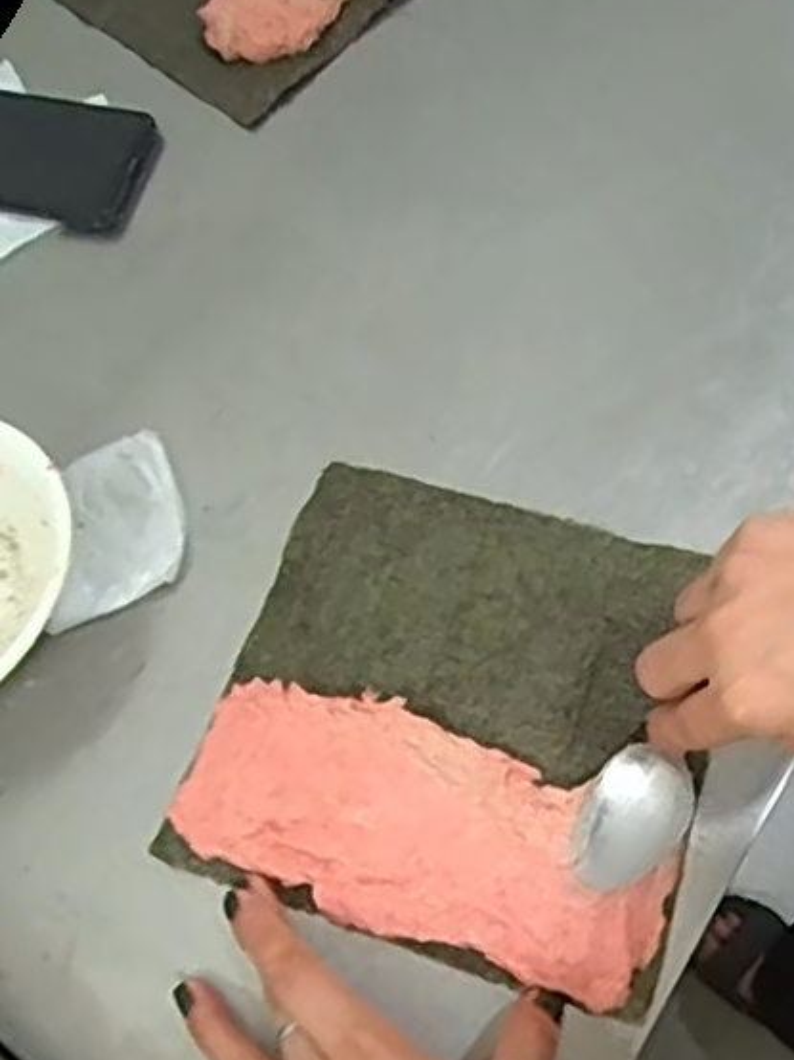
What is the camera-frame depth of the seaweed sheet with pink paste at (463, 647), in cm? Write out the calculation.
Edge pixels: (264, 597), (645, 704)
Actual size across the line of sight: about 15.9 cm
Size in the image = sqrt((645 - 264)^2 + (704 - 597)^2) = 396 px
Focal length: about 1070 px
Distance from the camera = focal length * actual size / size in the image = 1070 * 15.9 / 396 = 43.0 cm
